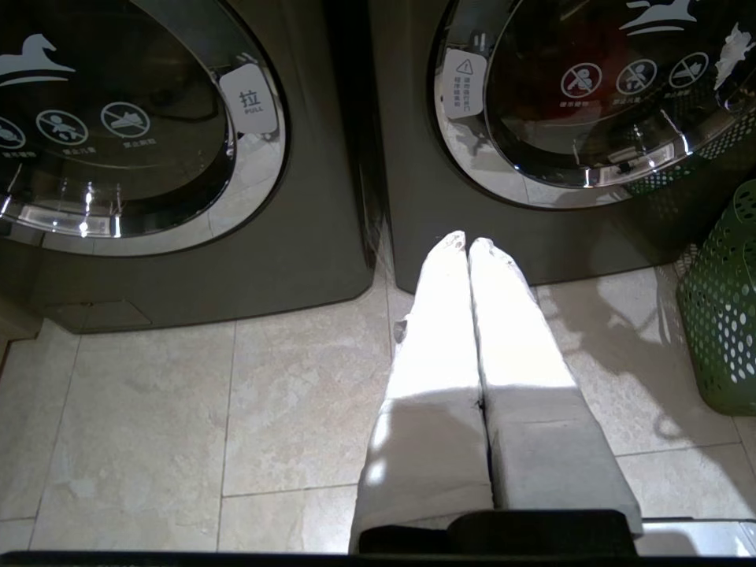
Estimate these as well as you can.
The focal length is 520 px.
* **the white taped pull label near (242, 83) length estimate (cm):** 9.1
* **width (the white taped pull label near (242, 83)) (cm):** 5.7
